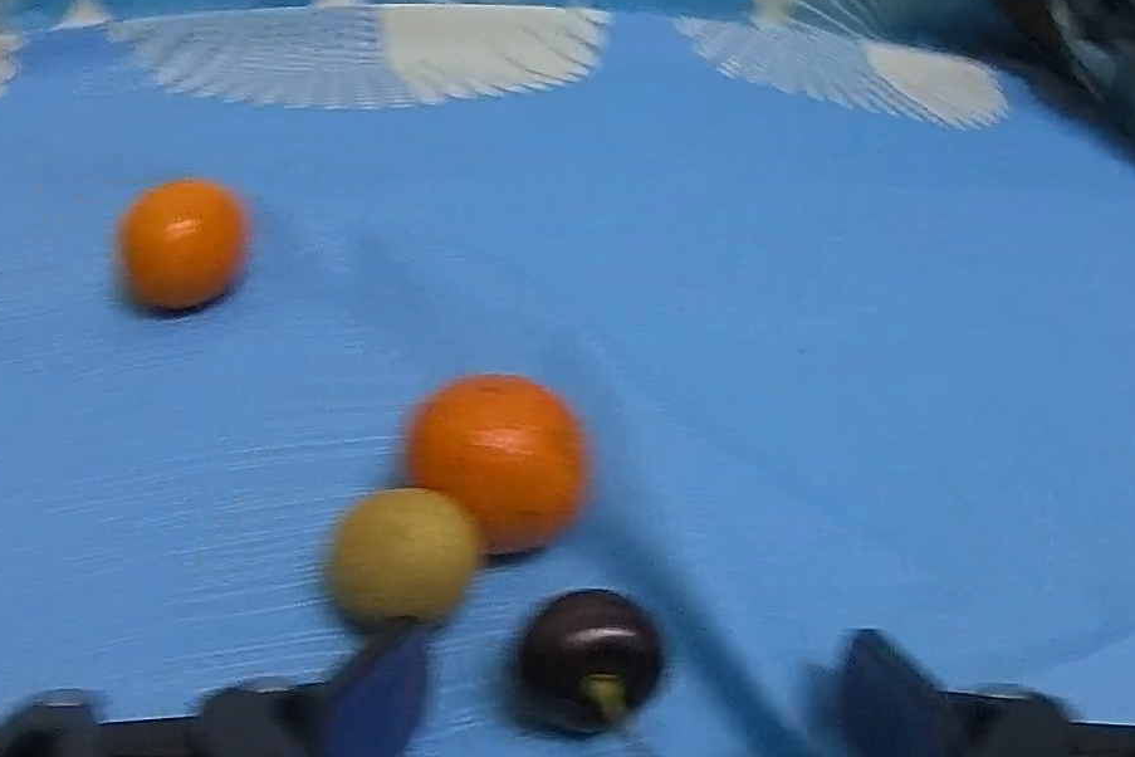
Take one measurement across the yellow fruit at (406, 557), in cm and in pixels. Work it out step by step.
Real size ≈ 2.9 cm
Opposite edges: (321, 565), (483, 550)
Size in pixels = √((483 - 321)² + (565 - 550)²) = 163 px
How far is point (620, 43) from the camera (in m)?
0.485
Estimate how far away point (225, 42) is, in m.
0.416
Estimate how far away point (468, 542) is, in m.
0.158
